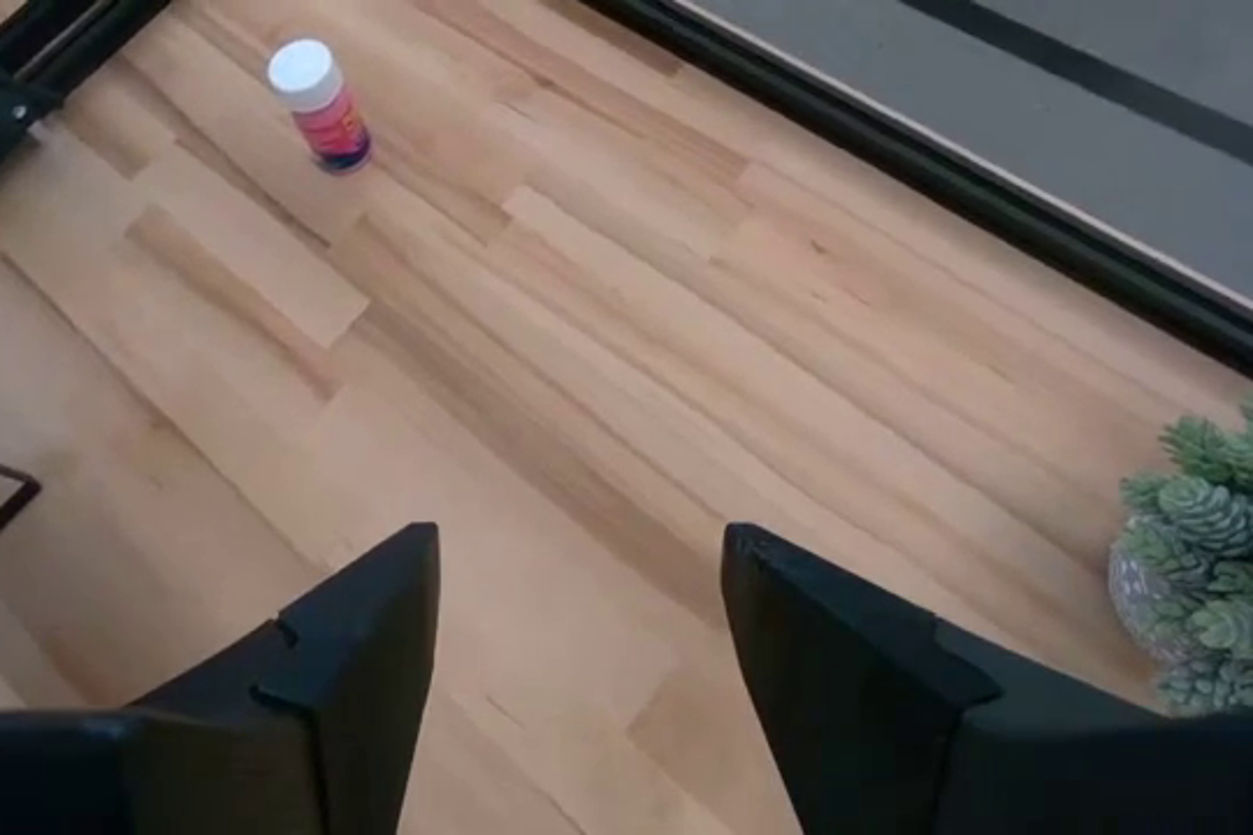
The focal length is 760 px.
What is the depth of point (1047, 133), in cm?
127.7
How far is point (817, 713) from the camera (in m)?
0.080
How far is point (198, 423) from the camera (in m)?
0.454
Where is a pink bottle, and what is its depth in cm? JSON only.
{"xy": [305, 77], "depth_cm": 42.7}
